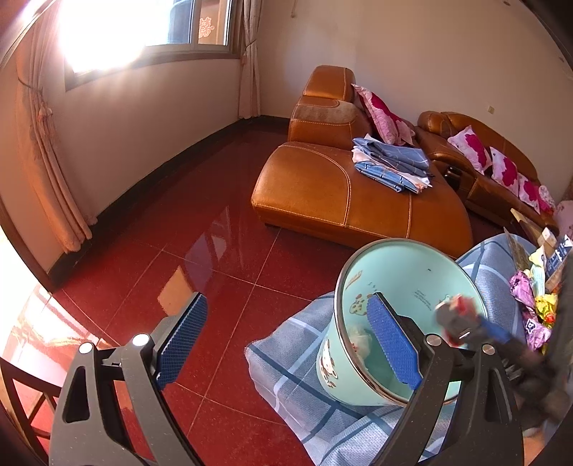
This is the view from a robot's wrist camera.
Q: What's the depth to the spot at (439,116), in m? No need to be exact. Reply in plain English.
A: Looking through the camera, the spot at (439,116) is about 1.66 meters away.
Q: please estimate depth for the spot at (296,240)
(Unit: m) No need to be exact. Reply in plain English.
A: The photo places the spot at (296,240) at a depth of 1.08 meters.
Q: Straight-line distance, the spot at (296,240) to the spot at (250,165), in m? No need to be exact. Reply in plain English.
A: The distance of the spot at (296,240) from the spot at (250,165) is about 0.87 meters.
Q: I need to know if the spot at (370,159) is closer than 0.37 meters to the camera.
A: No.
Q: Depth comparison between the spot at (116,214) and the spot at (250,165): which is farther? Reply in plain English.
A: Comparing how far the spot at (116,214) and the spot at (250,165) are from the camera, the farther is the spot at (250,165).
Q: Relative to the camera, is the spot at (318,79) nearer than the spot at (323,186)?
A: No.
